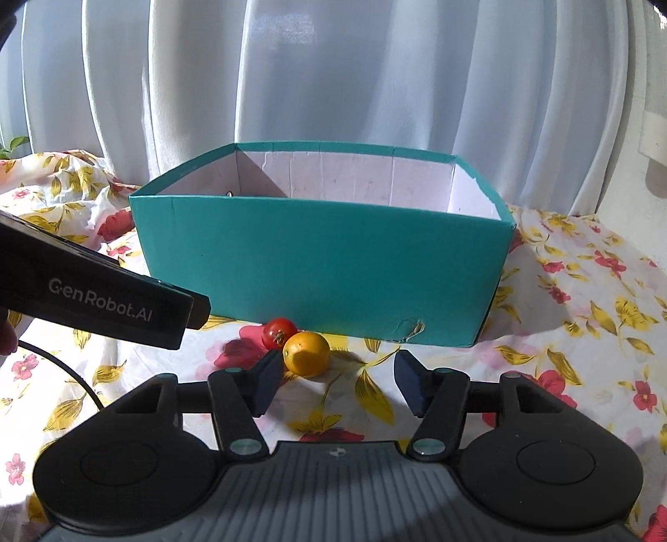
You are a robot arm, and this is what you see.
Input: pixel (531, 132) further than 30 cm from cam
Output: Yes.
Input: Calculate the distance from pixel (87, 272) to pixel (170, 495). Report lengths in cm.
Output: 5.7
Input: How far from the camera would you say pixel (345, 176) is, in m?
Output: 0.370
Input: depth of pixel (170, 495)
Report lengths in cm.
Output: 3.8
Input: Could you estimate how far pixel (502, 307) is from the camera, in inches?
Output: 10.5
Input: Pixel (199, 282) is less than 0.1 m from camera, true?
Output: No.
